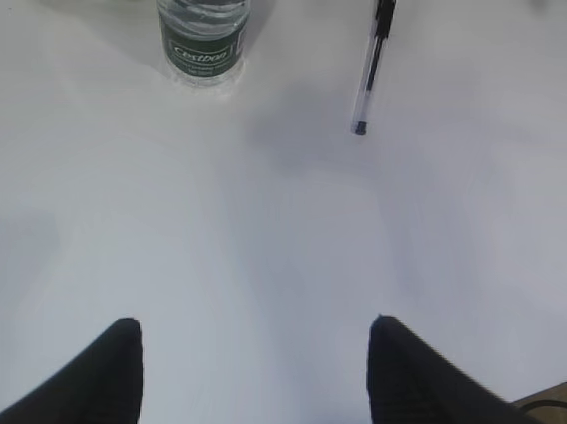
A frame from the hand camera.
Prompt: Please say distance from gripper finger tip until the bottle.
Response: Close to 23.2 cm.

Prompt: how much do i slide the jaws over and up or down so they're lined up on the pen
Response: 8.6 cm to the right and 2.4 cm up to line up with the pen.

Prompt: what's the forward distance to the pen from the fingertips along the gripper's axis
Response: About 30.0 cm.

